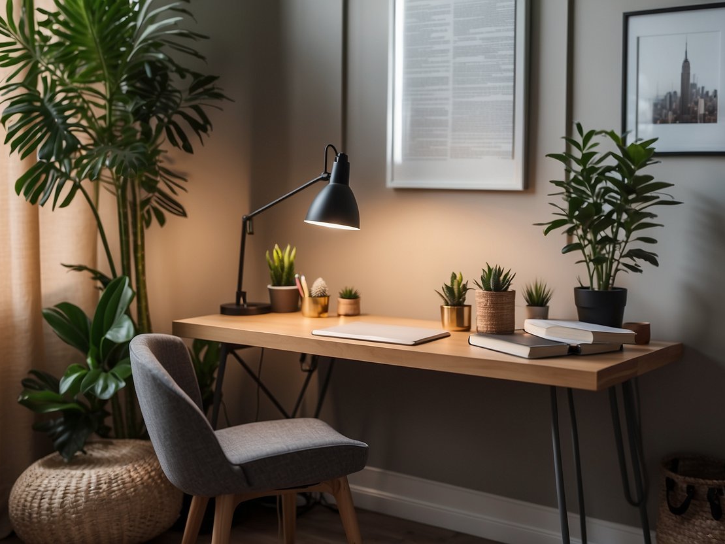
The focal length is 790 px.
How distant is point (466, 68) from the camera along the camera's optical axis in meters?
2.60

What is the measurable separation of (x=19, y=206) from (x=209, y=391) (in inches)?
37.0

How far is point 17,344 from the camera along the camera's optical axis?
2.76m

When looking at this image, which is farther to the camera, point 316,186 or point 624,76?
point 316,186

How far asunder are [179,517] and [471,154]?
1609 mm

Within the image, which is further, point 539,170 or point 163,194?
point 163,194

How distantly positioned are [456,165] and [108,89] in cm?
124

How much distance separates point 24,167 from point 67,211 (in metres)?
0.24

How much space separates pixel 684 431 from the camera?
91.4 inches

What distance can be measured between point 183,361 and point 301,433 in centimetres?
39

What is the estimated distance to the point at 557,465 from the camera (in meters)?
2.01

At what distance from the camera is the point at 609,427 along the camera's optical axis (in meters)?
2.44

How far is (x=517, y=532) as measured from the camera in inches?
102

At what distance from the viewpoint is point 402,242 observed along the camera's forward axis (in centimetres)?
279

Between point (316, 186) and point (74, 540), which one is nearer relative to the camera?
point (74, 540)

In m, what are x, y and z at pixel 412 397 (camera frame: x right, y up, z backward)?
(0.18, -0.45, -2.81)

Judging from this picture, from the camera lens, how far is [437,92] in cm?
267

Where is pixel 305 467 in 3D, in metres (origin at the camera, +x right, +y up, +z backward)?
(-0.14, -0.46, -1.87)

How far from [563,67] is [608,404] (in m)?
1.05

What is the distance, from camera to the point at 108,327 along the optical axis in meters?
2.63

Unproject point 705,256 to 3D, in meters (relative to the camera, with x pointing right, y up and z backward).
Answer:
(0.99, 0.04, -2.27)
